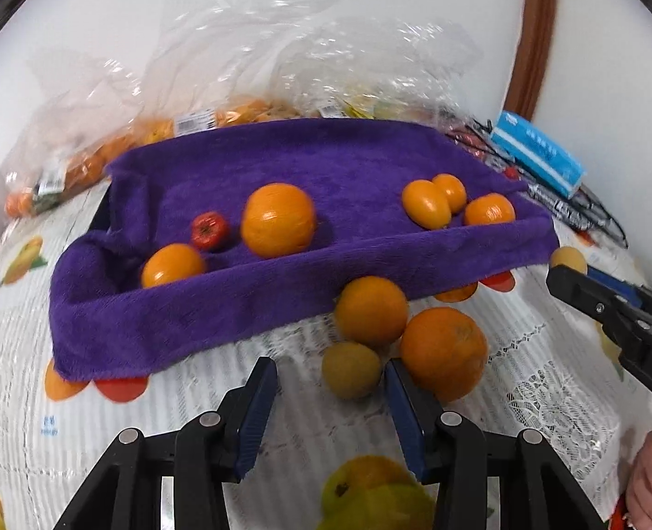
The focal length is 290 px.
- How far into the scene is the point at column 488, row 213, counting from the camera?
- 178mm
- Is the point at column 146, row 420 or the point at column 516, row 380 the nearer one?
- The point at column 146, row 420
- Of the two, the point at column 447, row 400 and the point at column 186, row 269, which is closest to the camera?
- The point at column 447, row 400
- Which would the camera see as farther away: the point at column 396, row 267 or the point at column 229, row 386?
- The point at column 396, row 267
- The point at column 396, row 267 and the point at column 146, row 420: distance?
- 144mm
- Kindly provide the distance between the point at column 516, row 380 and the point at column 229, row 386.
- 151mm
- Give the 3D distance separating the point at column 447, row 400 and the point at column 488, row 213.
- 139mm
